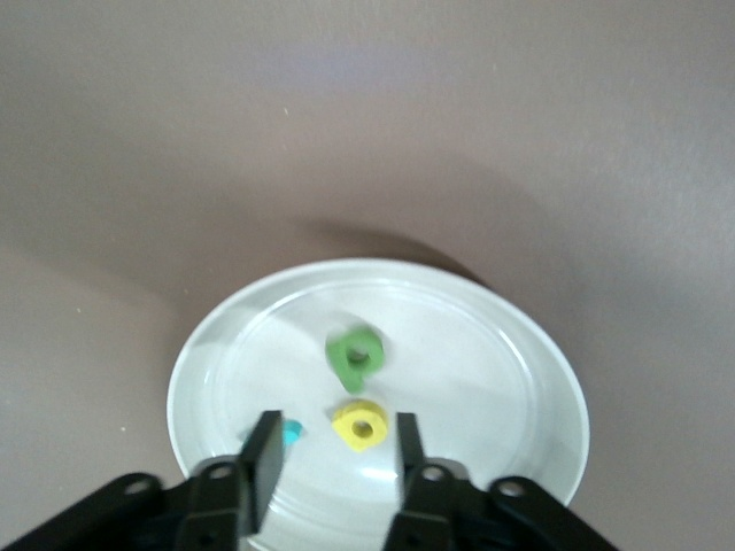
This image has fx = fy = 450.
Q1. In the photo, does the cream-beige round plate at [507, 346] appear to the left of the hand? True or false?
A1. False.

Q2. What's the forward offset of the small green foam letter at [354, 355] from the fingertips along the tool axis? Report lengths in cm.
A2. 5cm.

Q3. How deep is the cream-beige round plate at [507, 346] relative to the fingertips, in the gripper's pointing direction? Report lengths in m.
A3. 0.04m.

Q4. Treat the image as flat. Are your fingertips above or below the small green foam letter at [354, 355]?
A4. Below.

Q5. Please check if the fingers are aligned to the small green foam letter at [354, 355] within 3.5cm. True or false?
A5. True.

